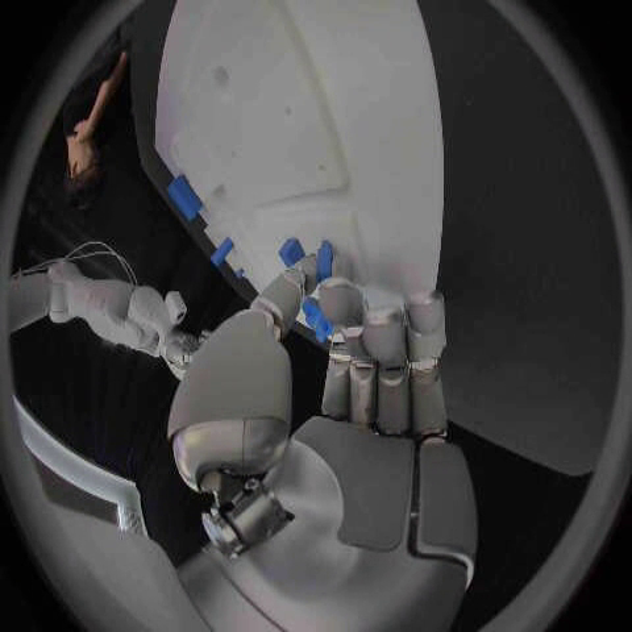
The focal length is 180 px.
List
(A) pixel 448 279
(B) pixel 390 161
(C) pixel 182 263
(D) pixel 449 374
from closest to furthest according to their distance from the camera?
(B) pixel 390 161
(A) pixel 448 279
(D) pixel 449 374
(C) pixel 182 263

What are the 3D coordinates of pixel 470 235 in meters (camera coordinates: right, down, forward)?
(0.082, -0.035, 0.072)

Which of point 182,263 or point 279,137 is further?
point 182,263

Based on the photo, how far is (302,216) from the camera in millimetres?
126

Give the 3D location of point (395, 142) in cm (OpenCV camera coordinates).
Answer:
(3.6, -6.5, 6.4)

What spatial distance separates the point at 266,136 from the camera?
8.7 cm

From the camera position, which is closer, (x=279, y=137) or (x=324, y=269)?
(x=279, y=137)

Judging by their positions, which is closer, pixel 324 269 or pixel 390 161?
pixel 390 161

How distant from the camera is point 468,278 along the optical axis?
8.9cm

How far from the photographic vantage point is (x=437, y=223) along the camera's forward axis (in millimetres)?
80

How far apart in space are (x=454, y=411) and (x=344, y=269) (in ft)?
0.912

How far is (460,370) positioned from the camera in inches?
6.14

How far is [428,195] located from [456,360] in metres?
0.144

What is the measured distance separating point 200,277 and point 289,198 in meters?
1.049

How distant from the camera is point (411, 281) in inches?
4.62

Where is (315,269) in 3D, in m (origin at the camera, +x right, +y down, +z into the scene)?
(-0.002, -0.027, 0.126)

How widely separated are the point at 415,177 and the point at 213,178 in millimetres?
202

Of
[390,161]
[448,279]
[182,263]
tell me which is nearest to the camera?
[390,161]

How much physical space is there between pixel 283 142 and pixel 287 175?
0.019m

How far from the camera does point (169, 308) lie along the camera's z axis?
30.6 cm

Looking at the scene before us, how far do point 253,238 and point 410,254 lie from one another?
0.186 m

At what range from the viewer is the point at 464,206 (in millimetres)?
65

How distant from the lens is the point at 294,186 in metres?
0.107
